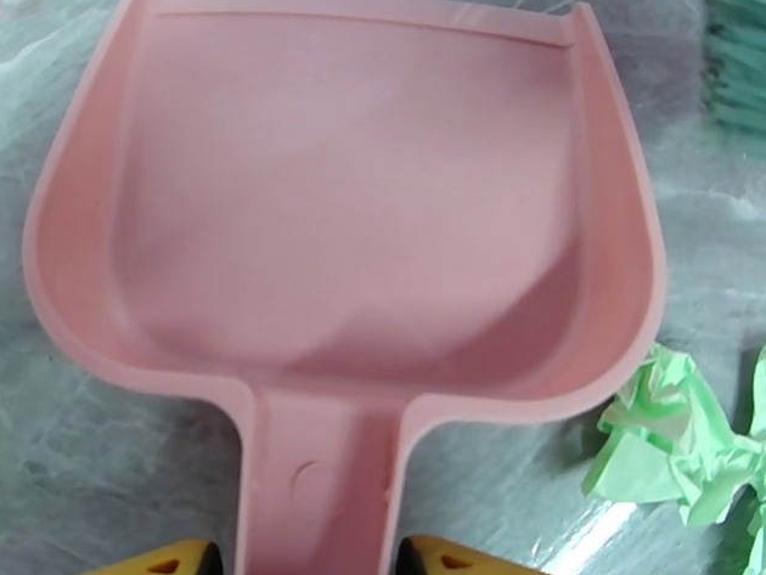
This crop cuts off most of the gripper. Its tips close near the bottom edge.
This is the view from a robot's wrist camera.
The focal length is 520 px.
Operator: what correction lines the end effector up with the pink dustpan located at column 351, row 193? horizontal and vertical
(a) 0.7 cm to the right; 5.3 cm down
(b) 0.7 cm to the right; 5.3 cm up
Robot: b
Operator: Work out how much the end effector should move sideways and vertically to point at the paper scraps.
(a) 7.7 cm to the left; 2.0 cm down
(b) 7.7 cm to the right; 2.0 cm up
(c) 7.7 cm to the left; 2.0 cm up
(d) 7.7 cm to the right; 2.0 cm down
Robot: b
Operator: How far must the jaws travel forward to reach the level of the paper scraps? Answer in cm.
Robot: 0.5 cm.
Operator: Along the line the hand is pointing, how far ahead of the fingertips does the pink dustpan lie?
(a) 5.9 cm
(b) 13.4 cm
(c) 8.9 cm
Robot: a
